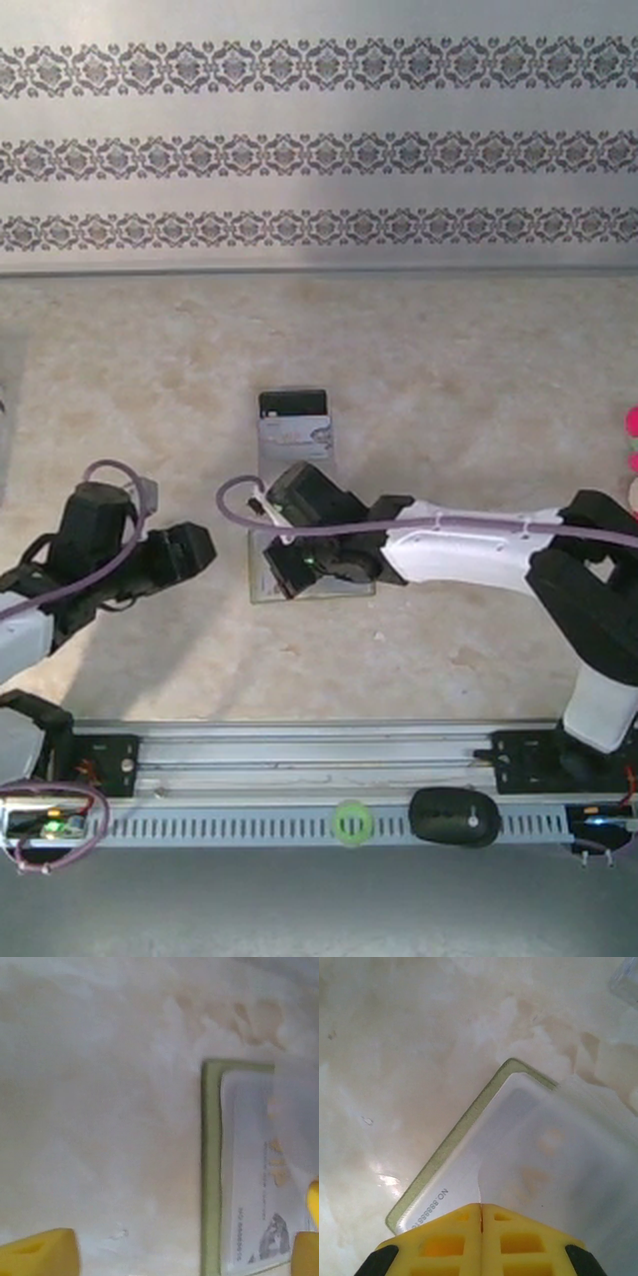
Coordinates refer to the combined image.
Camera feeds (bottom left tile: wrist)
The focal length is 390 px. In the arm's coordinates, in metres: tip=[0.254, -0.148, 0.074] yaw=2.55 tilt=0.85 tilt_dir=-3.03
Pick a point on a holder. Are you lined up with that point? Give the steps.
Holder: pixel (212, 1164)
Spot straight below the gripper: (72, 1208)
Error right in the image ≈ 0.069 m
Error up in the image ≈ 0.012 m
Image right, in the arm's axes = (cos(yaw), sin(yaw)) = (cos(2.55), sin(2.55)) = (-0.830, 0.558)
Image up, in the arm's axes = (-sin(yaw), cos(yaw)) = (-0.558, -0.830)
Move = error right × image right + error up × image up = 0.069 × (-0.830, 0.558) + 0.012 × (-0.558, -0.830) = (-0.064, 0.029) m
Goal = tip + move = (0.254, -0.148) + (-0.064, 0.029) = (0.190, -0.119) m
Distance to move = √((-0.064)² + 0.029²) = 0.070 m
Lined up (within 0.02 m)? 0.070 ≥ 0.02, so no
